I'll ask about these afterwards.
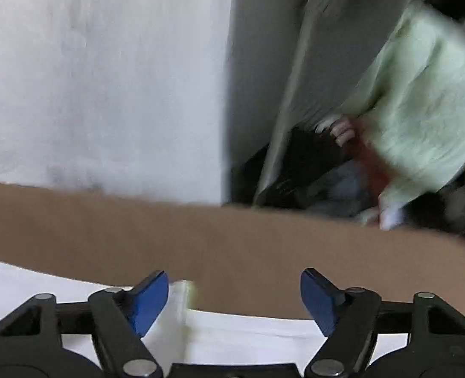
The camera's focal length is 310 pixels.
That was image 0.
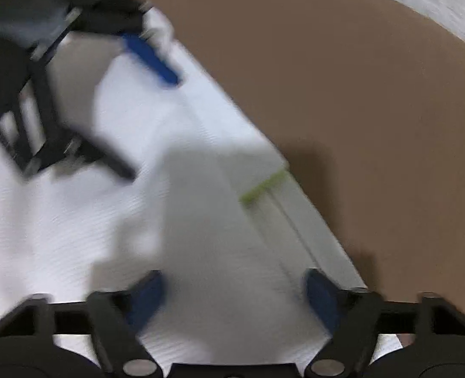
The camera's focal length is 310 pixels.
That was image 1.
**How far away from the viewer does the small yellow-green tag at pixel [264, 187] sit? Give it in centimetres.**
16.6 cm

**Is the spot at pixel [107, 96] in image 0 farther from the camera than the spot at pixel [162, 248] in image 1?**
yep

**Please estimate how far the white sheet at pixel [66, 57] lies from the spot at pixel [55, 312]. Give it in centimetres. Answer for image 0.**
44.9 cm

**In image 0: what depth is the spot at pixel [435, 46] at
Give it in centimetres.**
60.4 cm

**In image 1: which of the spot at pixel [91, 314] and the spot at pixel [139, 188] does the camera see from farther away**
the spot at pixel [139, 188]

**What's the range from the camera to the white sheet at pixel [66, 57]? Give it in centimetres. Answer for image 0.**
40.2 cm

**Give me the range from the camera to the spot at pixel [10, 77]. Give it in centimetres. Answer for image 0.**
37.0 cm

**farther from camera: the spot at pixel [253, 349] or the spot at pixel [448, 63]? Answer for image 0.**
the spot at pixel [448, 63]

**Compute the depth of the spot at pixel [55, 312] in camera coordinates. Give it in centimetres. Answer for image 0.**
7.4 cm

